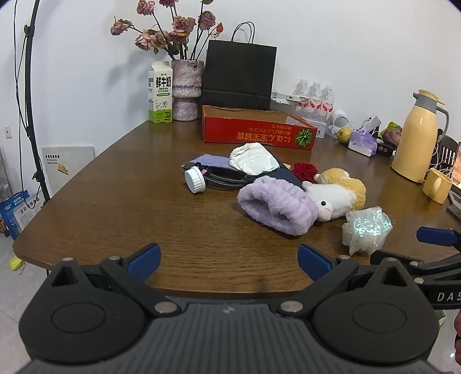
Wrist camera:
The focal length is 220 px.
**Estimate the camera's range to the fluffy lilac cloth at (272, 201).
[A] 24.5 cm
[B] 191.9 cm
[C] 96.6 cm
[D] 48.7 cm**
A

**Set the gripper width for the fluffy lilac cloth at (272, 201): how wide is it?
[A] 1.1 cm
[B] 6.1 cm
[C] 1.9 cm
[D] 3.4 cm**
B

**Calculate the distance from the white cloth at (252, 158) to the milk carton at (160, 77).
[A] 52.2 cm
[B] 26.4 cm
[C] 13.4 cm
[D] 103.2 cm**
A

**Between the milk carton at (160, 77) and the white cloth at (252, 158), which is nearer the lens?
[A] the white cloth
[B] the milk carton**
A

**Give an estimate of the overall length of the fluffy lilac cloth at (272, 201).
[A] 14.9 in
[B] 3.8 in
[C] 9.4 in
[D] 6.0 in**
B

